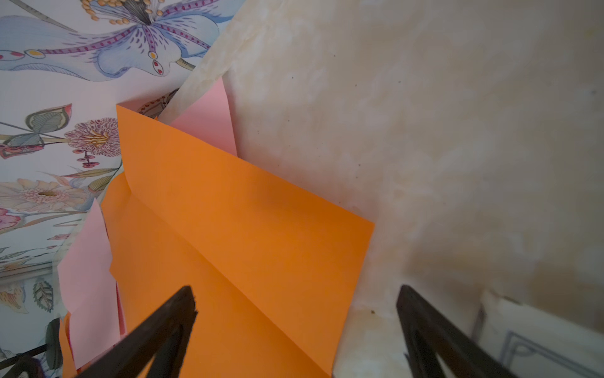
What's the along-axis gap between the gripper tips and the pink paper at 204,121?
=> About 0.136 m
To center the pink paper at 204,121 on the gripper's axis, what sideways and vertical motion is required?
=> 0.086 m to the left / 0.047 m up
